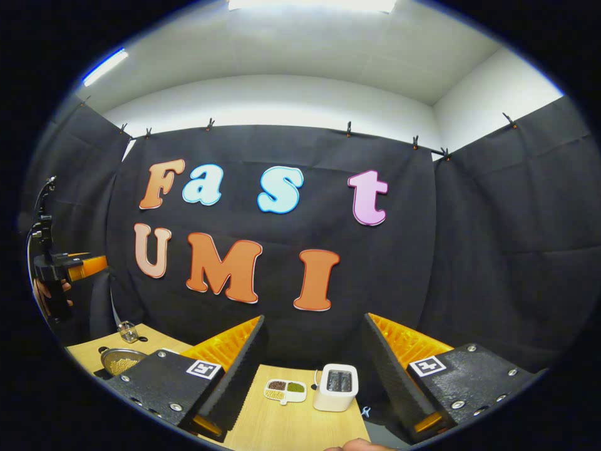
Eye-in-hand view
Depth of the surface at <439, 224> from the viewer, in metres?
0.759 metres.

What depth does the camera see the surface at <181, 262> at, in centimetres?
79.6 centimetres.

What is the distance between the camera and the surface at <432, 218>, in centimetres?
75.5 centimetres.

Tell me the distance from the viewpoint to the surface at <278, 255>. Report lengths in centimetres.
74.7 centimetres.

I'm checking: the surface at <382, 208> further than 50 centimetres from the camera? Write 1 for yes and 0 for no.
1

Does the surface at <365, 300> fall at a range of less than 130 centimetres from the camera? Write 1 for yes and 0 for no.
1

